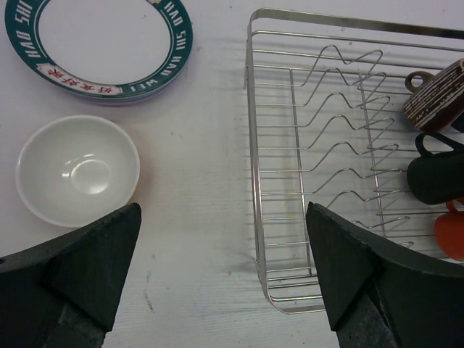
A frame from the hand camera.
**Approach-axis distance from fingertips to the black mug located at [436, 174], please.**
about 154 mm

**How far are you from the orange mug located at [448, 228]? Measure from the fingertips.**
about 358 mm

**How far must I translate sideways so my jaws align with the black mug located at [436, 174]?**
261 mm to the right

